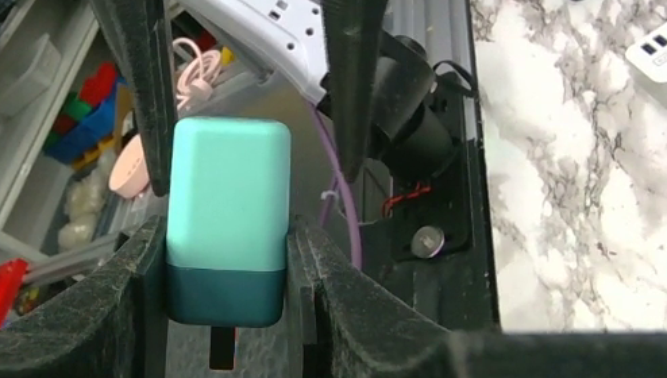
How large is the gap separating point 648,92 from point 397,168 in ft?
0.65

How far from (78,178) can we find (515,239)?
252.7cm

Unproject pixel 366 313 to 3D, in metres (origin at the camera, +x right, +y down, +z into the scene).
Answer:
(0.004, 0.017, 0.084)

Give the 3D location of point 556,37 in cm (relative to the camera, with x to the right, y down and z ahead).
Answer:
(20.0, -13.8, 54.9)

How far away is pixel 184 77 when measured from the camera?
38.85 inches

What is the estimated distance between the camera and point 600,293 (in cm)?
41.2

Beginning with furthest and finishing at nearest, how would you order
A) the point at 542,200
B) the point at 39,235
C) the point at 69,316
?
the point at 39,235 > the point at 542,200 > the point at 69,316

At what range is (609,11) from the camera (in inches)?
20.77

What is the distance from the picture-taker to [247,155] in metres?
0.12

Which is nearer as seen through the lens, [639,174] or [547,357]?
[547,357]

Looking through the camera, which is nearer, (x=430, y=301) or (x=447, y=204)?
(x=430, y=301)

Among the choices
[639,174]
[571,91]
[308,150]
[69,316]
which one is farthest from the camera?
[308,150]

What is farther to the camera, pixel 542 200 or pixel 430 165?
pixel 430 165

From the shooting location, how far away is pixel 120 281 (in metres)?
0.09

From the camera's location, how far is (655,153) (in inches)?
17.30

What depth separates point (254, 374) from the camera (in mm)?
551

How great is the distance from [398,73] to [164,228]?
35.2 centimetres

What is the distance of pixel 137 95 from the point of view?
0.13 m

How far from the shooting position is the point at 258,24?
0.43 m

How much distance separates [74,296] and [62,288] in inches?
36.41

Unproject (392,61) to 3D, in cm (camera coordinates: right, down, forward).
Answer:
(4.4, -9.8, 45.3)

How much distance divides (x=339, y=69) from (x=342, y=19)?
0.01 m

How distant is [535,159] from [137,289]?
448mm
